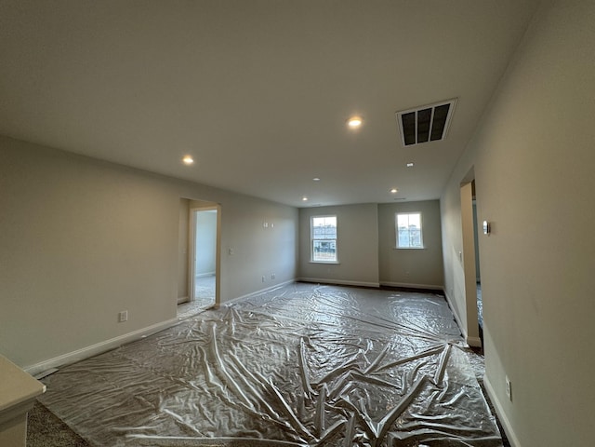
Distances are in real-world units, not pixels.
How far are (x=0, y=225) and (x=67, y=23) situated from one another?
7.51 feet

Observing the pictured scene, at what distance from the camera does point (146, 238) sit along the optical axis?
11.5 feet

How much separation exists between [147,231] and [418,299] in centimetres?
549

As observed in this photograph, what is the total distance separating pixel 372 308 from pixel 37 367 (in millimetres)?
4692

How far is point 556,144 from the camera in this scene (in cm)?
98

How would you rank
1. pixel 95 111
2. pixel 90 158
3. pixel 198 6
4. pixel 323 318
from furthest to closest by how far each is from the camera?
1. pixel 323 318
2. pixel 90 158
3. pixel 95 111
4. pixel 198 6

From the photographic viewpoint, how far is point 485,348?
7.37 ft

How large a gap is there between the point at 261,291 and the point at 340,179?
11.5ft

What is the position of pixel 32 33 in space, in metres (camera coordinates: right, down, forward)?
(-1.30, -0.92, 1.15)

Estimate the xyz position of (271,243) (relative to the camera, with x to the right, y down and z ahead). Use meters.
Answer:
(-0.71, 0.54, 6.37)

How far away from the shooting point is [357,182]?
4332 millimetres

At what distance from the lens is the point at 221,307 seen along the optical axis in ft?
15.3

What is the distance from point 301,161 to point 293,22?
200cm

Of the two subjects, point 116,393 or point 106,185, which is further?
point 106,185

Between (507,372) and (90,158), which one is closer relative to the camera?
(507,372)

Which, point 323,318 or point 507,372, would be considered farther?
point 323,318

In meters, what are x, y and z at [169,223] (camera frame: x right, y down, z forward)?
(-2.08, 0.01, 3.84)

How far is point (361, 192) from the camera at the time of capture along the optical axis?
17.2ft

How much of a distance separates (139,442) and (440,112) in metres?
3.30

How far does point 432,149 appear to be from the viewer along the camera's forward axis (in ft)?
8.94

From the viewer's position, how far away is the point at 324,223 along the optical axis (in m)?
7.55

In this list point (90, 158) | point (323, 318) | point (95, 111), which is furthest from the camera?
point (323, 318)

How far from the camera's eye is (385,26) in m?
1.13
